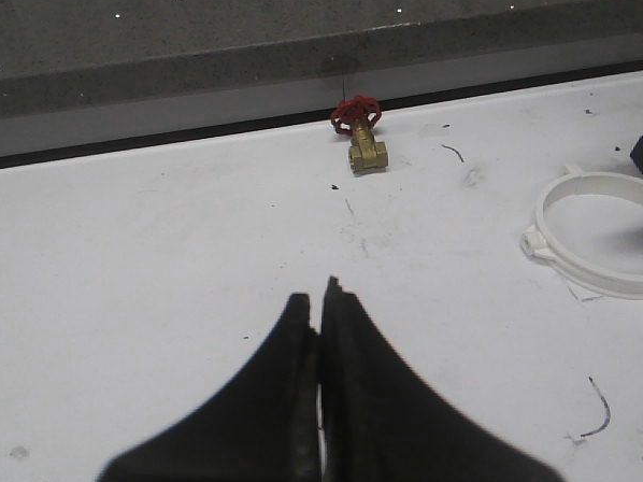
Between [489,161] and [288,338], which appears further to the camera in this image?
[489,161]

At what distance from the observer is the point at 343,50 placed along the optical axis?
509mm

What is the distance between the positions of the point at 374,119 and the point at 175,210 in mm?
214

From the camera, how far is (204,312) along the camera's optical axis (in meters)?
0.40

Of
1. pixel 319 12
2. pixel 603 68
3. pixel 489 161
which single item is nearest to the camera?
pixel 489 161

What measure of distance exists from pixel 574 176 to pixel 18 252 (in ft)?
1.57

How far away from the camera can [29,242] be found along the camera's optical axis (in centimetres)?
46.6

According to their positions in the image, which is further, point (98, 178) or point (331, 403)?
point (98, 178)

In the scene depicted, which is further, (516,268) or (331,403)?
(516,268)

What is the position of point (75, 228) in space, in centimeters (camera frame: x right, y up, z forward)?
(-21.9, 1.1, 47.4)

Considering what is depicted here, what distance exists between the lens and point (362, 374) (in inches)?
3.34

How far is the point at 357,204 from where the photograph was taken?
1.540ft

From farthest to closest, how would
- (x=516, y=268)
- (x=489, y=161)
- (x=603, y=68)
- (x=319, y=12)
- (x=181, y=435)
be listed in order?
(x=603, y=68), (x=319, y=12), (x=489, y=161), (x=516, y=268), (x=181, y=435)

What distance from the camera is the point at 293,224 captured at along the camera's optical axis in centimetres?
45.8

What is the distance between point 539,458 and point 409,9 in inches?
16.48

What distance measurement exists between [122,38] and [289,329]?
0.51 m

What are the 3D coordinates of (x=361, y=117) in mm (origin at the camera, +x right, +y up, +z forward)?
(40, 121, 513)

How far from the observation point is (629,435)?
316mm

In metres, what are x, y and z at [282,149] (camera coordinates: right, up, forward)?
(-0.040, 0.094, 0.535)

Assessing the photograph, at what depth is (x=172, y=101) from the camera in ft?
1.73

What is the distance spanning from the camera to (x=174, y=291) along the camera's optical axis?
417mm

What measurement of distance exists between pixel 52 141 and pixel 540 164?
48.5 centimetres

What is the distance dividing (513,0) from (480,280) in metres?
0.30
